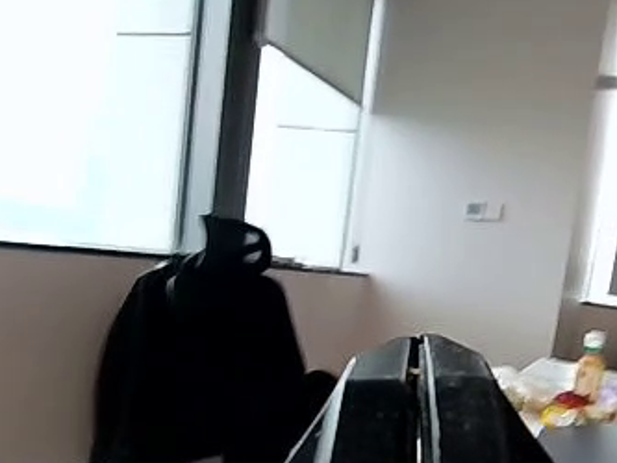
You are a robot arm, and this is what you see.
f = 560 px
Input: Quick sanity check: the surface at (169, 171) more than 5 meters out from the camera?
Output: no
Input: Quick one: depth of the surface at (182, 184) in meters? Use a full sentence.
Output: The range from the camera to the surface at (182, 184) is 1.97 meters.
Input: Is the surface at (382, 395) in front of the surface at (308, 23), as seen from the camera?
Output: yes
